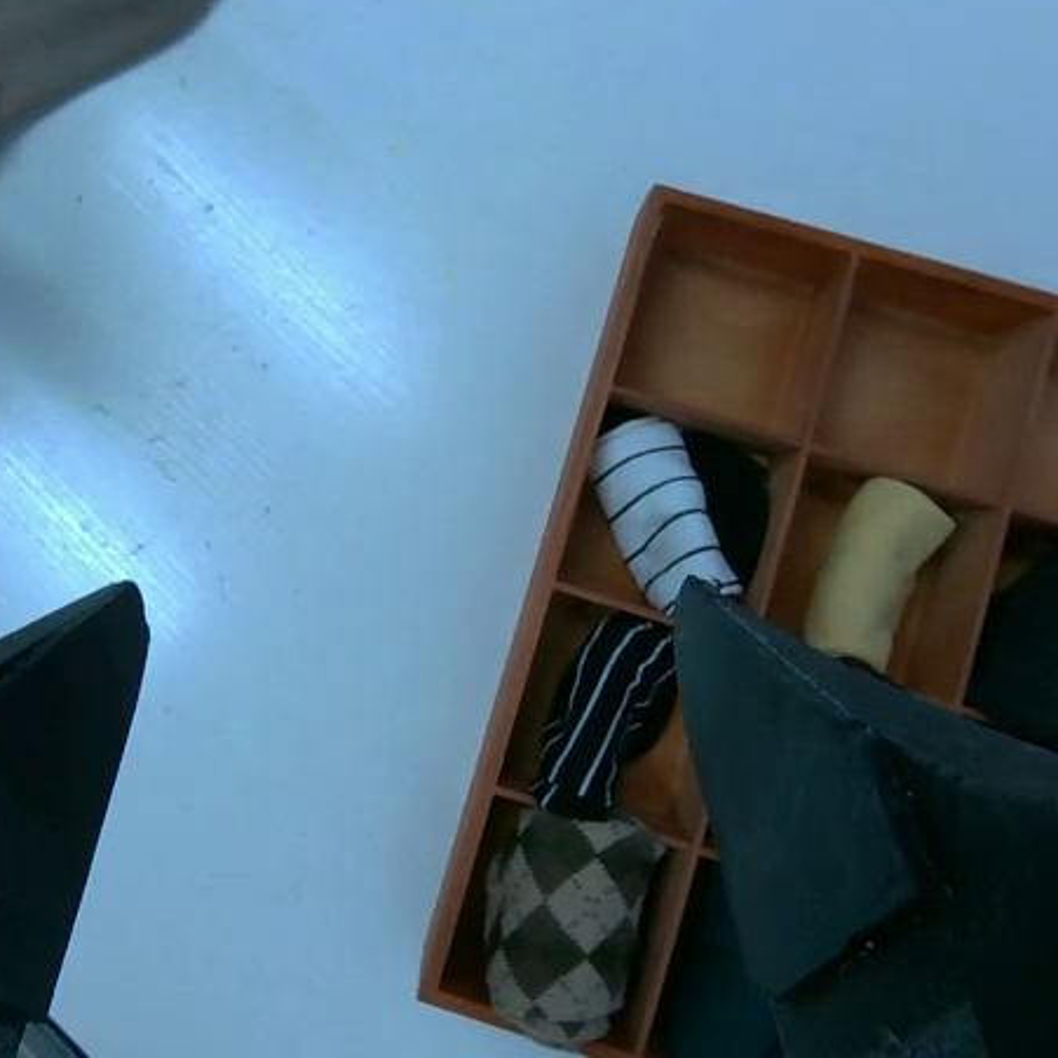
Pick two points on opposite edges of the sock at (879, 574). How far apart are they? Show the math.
True size: about 3.5 cm
Opposite edges: (830, 551), (910, 590)
Size in pixels = sqrt((910 - 830)^2 + (590 - 551)^2) = 89 px
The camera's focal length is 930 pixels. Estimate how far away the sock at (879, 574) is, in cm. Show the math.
Depth = focal length * true size / size in pixels = 930 * 3.5 / 89 = 36.6 cm
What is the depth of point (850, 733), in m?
0.086
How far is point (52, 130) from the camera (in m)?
0.446
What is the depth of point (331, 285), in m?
0.434
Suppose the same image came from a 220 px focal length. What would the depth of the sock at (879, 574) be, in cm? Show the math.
Depth = focal length * true size / size in pixels = 220 * 3.5 / 89 = 8.7 cm
